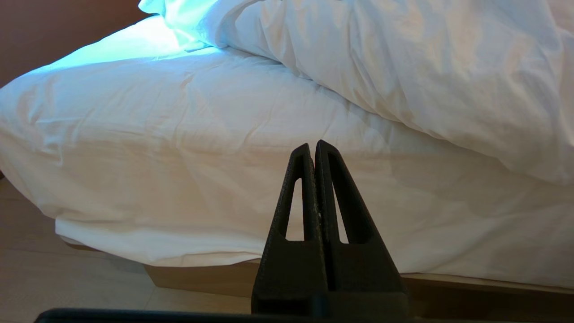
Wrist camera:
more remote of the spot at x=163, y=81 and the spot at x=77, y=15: The spot at x=77, y=15.
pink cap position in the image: Pink cap not visible.
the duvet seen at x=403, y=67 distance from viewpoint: 30.2 cm.
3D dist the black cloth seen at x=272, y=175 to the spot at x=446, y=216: Not in the image.
